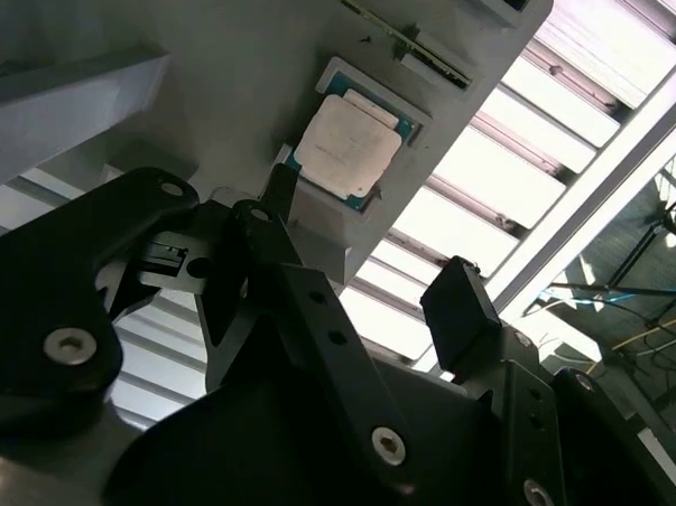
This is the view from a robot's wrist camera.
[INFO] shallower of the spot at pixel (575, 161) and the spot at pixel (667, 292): The spot at pixel (575, 161).
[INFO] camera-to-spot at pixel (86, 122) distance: 166 millimeters.
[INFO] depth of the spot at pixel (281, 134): 230 millimeters.
